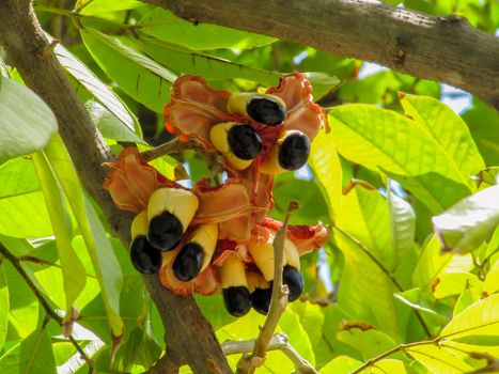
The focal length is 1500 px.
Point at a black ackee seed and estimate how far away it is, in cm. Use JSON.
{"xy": [165, 231], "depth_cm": 93.9}
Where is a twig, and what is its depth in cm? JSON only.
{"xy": [387, 274], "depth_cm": 135.4}
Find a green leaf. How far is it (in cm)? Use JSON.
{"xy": [90, 232], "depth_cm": 83.8}
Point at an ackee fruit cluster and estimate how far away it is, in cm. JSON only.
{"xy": [230, 207], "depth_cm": 96.0}
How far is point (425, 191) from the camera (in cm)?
128.0
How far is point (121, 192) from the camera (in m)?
0.978
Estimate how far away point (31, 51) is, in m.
1.048
